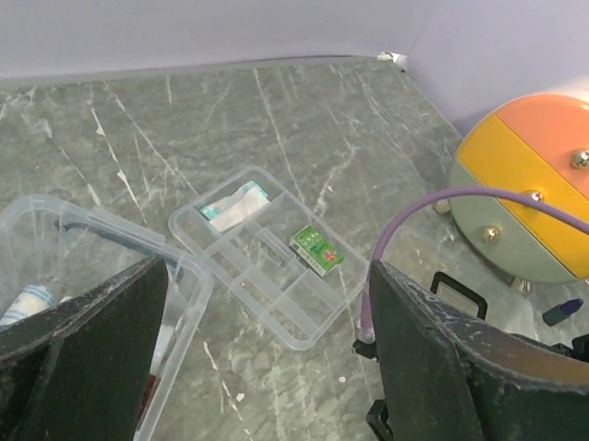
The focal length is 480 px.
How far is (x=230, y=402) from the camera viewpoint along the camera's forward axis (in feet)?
1.451

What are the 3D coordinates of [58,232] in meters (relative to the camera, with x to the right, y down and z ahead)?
(-0.196, 0.010, 0.389)

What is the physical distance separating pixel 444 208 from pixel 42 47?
0.586 meters

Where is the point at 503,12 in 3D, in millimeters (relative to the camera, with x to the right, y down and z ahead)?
(359, -357, 809)

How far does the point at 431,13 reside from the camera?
3.004ft

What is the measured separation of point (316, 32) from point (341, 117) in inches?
6.64

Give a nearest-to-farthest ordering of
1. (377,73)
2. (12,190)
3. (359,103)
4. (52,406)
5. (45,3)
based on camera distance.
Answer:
1. (52,406)
2. (12,190)
3. (45,3)
4. (359,103)
5. (377,73)

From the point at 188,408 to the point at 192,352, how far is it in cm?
5.3

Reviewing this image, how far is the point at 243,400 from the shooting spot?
44.7cm

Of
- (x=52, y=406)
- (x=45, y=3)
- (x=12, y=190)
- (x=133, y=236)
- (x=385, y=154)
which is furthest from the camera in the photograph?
(x=385, y=154)

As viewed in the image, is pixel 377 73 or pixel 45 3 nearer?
pixel 45 3

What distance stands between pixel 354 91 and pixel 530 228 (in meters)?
0.383

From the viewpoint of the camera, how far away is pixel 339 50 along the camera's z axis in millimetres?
881

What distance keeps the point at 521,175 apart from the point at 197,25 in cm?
48.5

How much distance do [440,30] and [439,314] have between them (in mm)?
931

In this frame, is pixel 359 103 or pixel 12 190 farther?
pixel 359 103

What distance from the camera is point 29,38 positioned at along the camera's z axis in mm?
559

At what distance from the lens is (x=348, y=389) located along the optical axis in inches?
19.40

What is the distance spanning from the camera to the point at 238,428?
43.1 cm

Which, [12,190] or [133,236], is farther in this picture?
[12,190]

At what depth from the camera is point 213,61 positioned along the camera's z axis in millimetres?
745

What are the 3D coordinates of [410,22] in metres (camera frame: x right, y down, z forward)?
(0.224, -0.384, 0.912)

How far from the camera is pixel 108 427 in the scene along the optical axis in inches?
4.35
